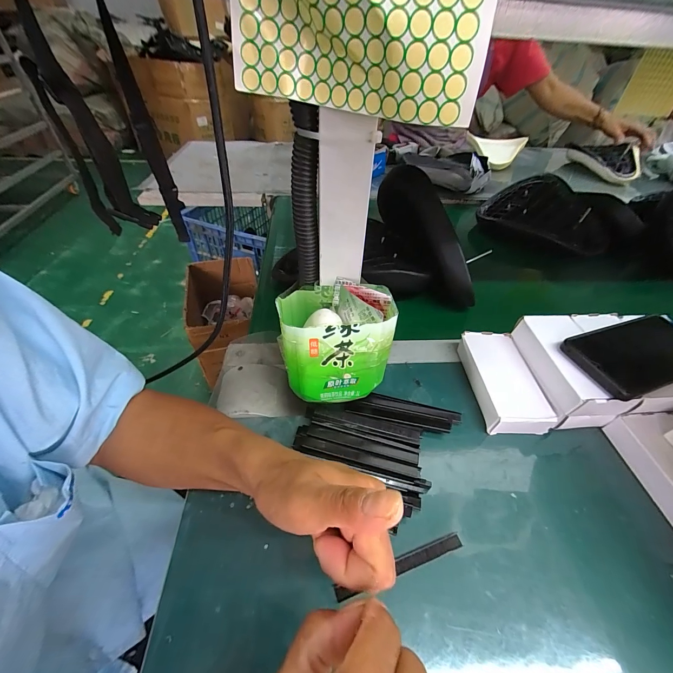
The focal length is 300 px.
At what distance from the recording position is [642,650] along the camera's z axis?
218 mm

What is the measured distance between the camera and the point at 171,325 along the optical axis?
5.126ft

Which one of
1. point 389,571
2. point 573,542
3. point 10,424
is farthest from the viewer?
point 573,542

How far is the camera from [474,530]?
0.864ft

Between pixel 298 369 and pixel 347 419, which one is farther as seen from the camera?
pixel 347 419

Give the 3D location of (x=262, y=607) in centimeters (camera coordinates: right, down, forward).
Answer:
(-5.5, 20.1, 22.4)

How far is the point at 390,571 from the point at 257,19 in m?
0.30

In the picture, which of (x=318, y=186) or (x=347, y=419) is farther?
(x=347, y=419)

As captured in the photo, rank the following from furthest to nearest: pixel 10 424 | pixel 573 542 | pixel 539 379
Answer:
pixel 539 379 > pixel 573 542 > pixel 10 424

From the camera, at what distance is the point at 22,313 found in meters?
0.22

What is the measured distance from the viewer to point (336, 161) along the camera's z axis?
22.4 centimetres

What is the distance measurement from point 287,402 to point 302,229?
0.19m

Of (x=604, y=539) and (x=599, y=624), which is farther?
(x=604, y=539)

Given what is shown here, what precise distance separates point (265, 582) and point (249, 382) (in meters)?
0.19

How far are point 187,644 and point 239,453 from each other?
133 mm

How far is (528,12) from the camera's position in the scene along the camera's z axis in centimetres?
20.3

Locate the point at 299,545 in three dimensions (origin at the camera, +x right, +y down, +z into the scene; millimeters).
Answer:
(-30, 174, 251)

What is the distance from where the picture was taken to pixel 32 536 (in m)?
0.22

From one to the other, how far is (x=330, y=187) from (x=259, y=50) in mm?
90

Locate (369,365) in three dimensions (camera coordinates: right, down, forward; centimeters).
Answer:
(3.1, 2.7, 27.8)

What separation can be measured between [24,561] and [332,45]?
1.294 feet

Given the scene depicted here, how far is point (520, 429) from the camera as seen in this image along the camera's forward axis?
33.0cm

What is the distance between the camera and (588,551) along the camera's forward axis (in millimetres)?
258
